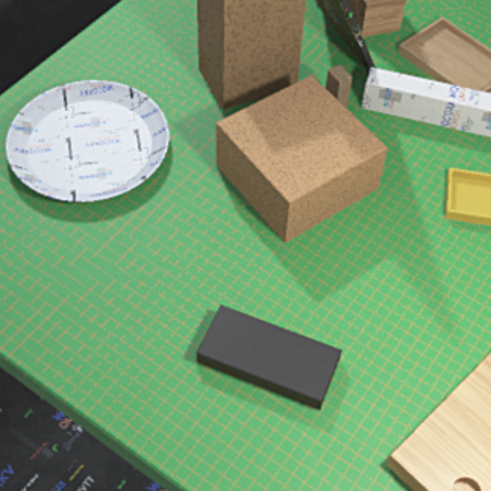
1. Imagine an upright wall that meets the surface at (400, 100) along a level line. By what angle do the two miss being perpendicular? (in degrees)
90
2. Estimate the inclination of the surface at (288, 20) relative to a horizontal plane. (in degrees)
90
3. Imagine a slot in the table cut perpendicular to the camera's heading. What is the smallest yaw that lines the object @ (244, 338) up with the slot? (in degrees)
23
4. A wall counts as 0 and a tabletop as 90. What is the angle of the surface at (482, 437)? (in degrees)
90
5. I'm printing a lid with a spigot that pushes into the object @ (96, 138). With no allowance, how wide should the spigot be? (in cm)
14.4
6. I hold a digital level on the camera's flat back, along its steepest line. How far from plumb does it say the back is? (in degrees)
55
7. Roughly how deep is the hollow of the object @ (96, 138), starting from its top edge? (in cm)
1.1
